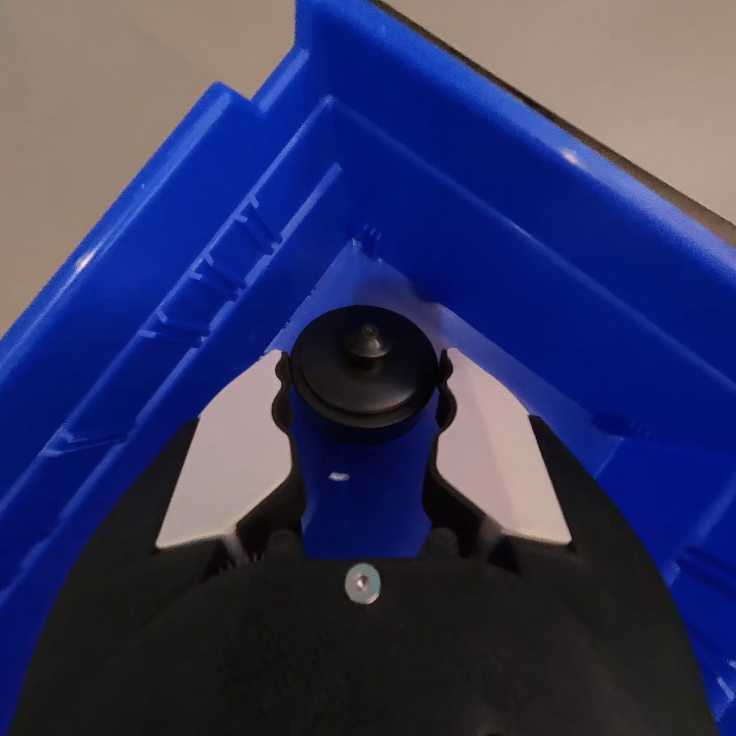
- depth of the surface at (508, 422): 9 cm
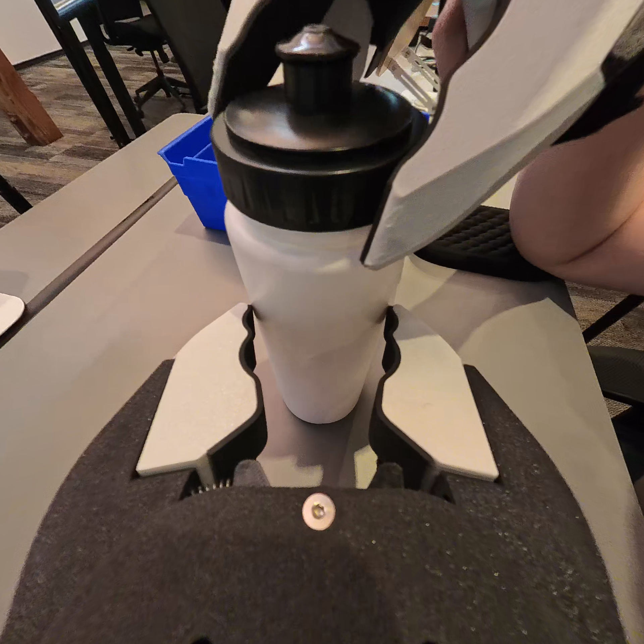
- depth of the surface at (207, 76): 102 cm
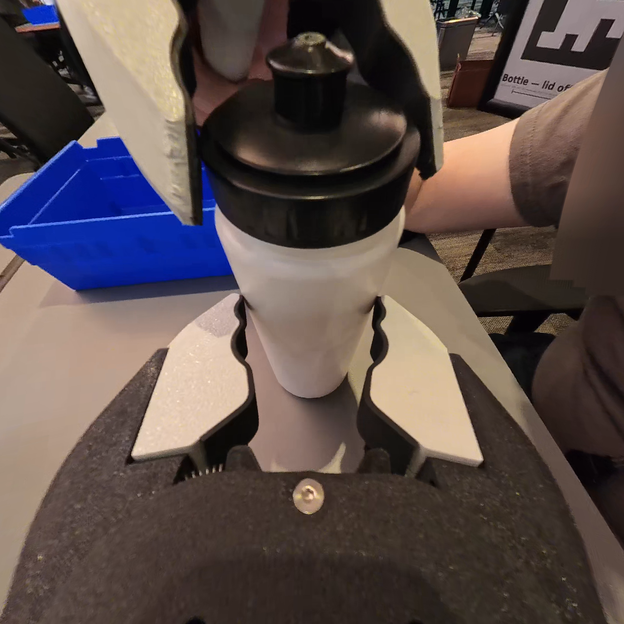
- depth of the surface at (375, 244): 9 cm
